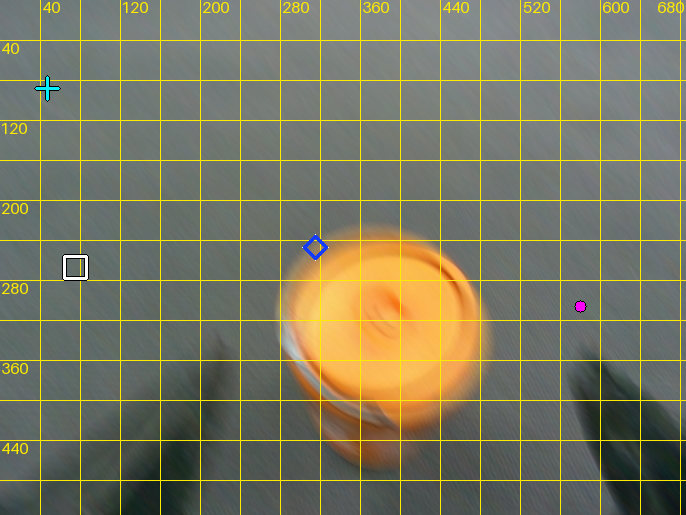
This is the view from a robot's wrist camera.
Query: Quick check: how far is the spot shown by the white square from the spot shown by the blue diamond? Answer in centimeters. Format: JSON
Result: {"value_cm": 11.1}
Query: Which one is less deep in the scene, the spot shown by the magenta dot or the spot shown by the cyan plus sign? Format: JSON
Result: {"value": "spot shown by the magenta dot"}
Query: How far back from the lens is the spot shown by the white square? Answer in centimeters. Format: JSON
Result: {"value_cm": 19.9}
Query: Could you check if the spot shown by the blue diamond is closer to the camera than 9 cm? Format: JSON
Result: {"value": false}
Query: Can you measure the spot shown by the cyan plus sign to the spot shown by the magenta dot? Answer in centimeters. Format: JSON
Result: {"value_cm": 33.5}
